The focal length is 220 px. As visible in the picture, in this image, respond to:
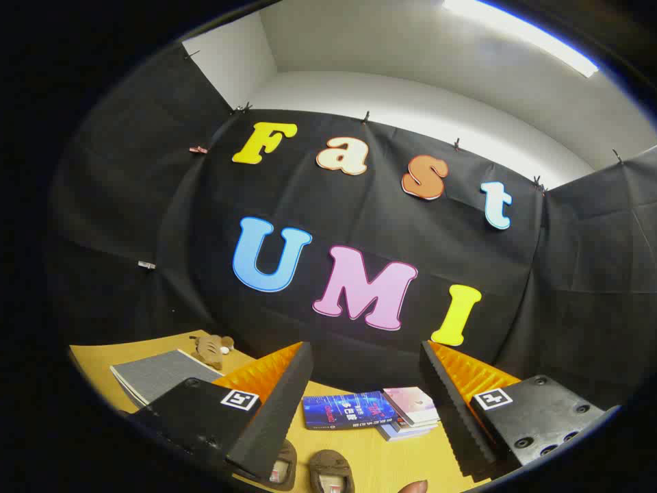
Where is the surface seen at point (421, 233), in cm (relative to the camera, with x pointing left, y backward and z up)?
(-37.4, -85.6, 6.2)

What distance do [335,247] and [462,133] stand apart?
114.2 cm

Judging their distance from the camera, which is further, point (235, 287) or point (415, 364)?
point (235, 287)

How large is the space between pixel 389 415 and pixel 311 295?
580 mm

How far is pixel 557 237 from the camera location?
63.7 centimetres

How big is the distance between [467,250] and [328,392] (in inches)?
33.78

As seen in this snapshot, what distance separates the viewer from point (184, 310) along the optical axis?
3.181ft

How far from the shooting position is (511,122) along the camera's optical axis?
1.038 metres

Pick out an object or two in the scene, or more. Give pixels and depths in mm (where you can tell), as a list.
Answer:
- person (414, 487)
- yellow wooden table (371, 459)
- grey notebook (156, 376)
- small brown plush toy (213, 349): 674 mm

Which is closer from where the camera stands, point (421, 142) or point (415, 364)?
point (415, 364)

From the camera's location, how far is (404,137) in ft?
3.131

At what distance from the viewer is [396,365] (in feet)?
2.508

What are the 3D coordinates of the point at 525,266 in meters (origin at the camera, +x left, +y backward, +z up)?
(-0.903, -0.745, -0.096)

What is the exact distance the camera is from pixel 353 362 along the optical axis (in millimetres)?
792

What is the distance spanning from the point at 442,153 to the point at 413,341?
1.005 m

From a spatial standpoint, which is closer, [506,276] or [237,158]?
[506,276]

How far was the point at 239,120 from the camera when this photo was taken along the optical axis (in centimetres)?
116.3

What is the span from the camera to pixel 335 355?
80.9cm
